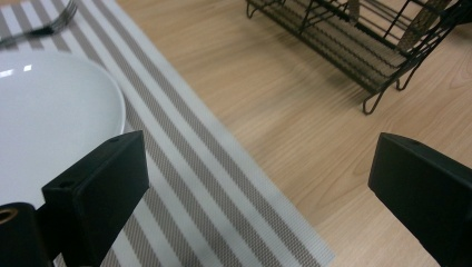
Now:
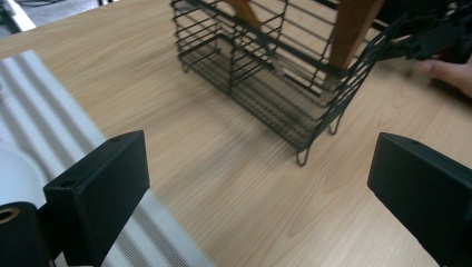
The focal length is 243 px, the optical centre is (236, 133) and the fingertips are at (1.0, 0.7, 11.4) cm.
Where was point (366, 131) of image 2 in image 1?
[436, 92]
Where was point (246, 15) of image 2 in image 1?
out of view
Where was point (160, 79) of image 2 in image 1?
[224, 21]
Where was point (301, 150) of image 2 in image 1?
[372, 95]
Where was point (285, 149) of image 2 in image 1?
[350, 98]
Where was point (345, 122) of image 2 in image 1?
[414, 81]
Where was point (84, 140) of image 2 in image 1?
[151, 66]
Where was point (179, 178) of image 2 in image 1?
[244, 110]
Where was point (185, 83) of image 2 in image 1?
[248, 28]
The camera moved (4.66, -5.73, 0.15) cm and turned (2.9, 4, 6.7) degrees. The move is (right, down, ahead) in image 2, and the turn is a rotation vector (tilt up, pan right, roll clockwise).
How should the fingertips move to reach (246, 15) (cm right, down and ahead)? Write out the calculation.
In image 1: out of view, so can't triangulate
Estimated depth ≈ 18.5 cm
Right of the camera = (x - centre x) * depth / focal length = (246 - 236) * 18.5 / 243 = 0.8 cm
Down from the camera = (y - centre y) * depth / focal length = (15 - 133) * 18.5 / 243 = -9.0 cm
Offset = (right, down, depth) - fingertips = (0.8, -9.0, 18.5) - (1.0, 0.7, 11.4) = (-0.2, -9.7, 7.1) cm
If I closed now, would that point be between the fingertips? no
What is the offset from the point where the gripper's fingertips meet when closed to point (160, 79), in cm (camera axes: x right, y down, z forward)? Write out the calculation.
In image 1: (224, 21)
Lens distortion: small
Without the rotation = (224, 21) rotated by (-2.9, -4, -6.7) degrees = (195, 38)
Shift in y = 38 - 79 = -41 px
Pixels from centre = 38 - 133 = -95 px
Depth = (focal length * move down - pixels from centre * move ahead) / shift = (243 * (-5.73) - (-95) * 0.15) / (-41) = (-1392.39 - (-14.25)) / (-41) = -1378.14 / (-41) = 33.6 cm
Right of the camera = (x - centre x) * depth / focal length = (160 - 236) * 33.6 / 243 = -10.5 cm
Down from the camera = (y - centre y) * depth / focal length = (79 - 133) * 33.6 / 243 = -7.5 cm
Offset = (right, down, depth) - fingertips = (-10.5, -7.5, 33.6) - (1.0, 0.7, 11.4) = (-11.5, -8.2, 22.2) cm
If I closed now, would that point be between the fingertips? no
